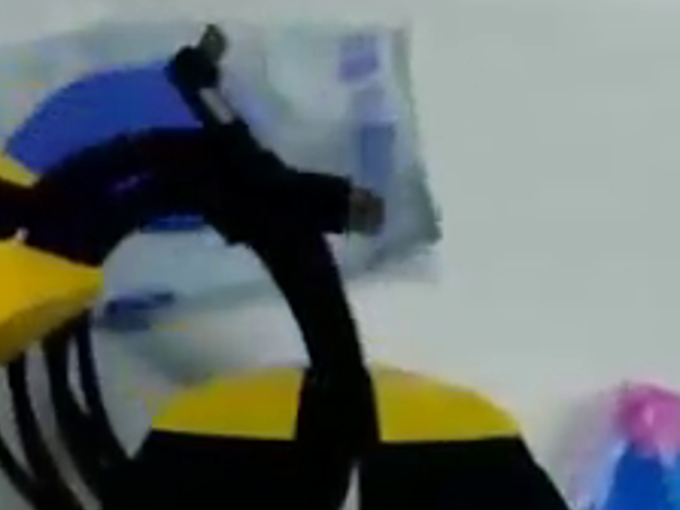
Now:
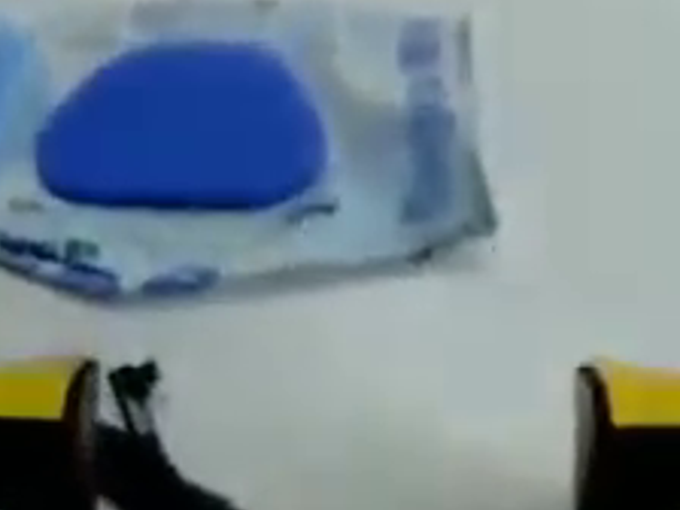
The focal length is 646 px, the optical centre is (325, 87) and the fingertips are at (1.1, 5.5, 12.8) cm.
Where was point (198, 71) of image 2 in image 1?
[142, 95]
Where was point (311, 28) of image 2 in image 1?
[250, 46]
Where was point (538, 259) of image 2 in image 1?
[485, 261]
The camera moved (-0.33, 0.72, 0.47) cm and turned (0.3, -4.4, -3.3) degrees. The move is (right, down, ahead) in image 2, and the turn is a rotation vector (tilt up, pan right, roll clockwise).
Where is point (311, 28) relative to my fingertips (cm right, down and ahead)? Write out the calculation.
Match in image 1: (250, 46)
Lens distortion: small
With the camera's turn undone = (250, 46) rotated by (-0.3, 4.4, 3.3) degrees = (302, 47)
Parallax in y = 47 - 28 = 19 px
Pixels from centre = 47 - 87 = -40 px
Depth = (focal length * move down - pixels from centre * move ahead) / parallax = (646 * 0.72 - (-40) * 0.47) / 19 = (465.12 - (-18.8)) / 19 = 483.92 / 19 = 25.5 cm
Right of the camera = (x - centre x) * depth / focal length = (311 - 325) * 25.5 / 646 = -0.6 cm
Down from the camera = (y - centre y) * depth / focal length = (28 - 87) * 25.5 / 646 = -2.3 cm
Offset = (right, down, depth) - fingertips = (-0.6, -2.3, 25.5) - (1.1, 5.5, 12.8) = (-1.7, -7.8, 12.7) cm
Would closing now pinch that exact spot? no
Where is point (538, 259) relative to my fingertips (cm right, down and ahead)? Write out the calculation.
Match in image 1: (485, 261)
Lens distortion: large, but it mostly cancels out here
With the camera's turn undone = (485, 261) rotated by (-0.3, 4.4, 3.3) degrees = (528, 279)
Parallax in y = 279 - 259 = 20 px
Pixels from centre = 279 - 87 = 192 px
Depth = (focal length * move down - pixels from centre * move ahead) / parallax = (646 * 0.72 - 192 * 0.47) / 20 = (465.12 - 90.24) / 20 = 374.88 / 20 = 18.7 cm
Right of the camera: about 6.6 cm
Down from the camera: about 5.3 cm
Offset = (right, down, depth) - fingertips = (6.6, 5.3, 18.7) - (1.1, 5.5, 12.8) = (5.5, -0.2, 5.9) cm
Would closing now pinch that exact spot? no
